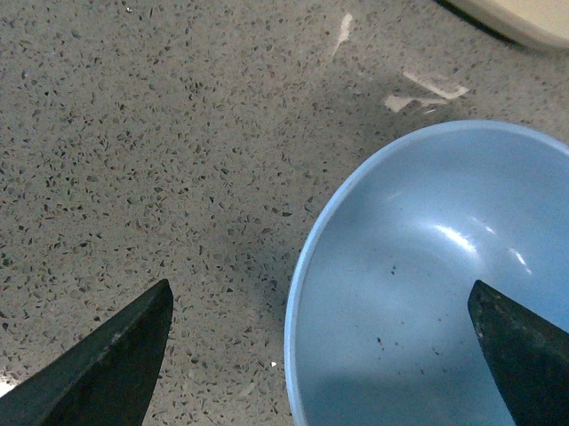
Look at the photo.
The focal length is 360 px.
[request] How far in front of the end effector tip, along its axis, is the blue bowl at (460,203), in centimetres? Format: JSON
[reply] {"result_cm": 6.0}
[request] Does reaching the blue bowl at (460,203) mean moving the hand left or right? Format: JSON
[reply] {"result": "right"}
